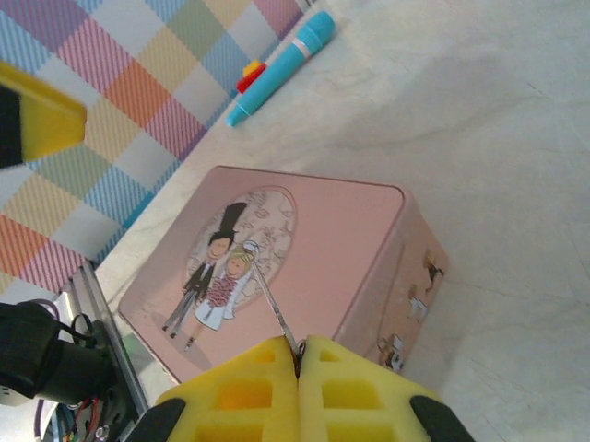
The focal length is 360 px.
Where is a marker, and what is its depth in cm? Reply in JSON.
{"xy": [312, 37], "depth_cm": 56.9}
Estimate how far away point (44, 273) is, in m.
0.66
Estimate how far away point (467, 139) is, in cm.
32.1
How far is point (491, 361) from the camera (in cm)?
21.9
